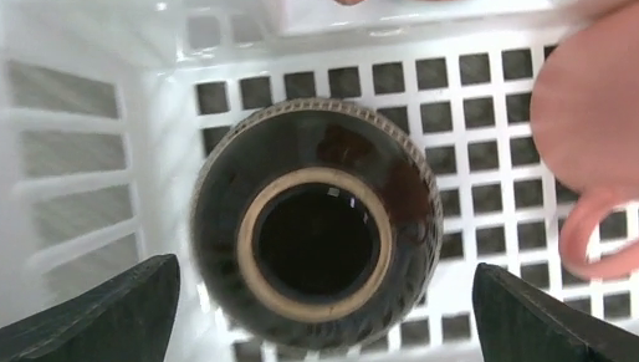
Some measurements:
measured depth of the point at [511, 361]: 11 cm
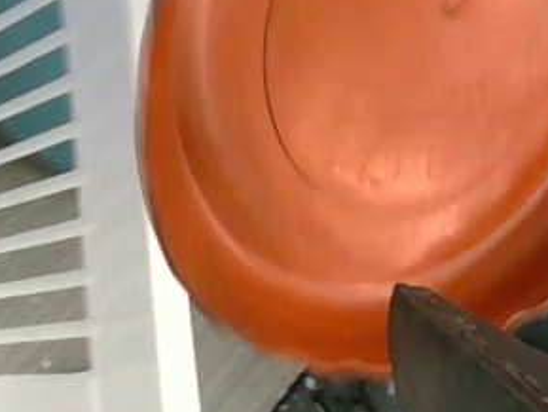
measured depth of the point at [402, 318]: 14 cm
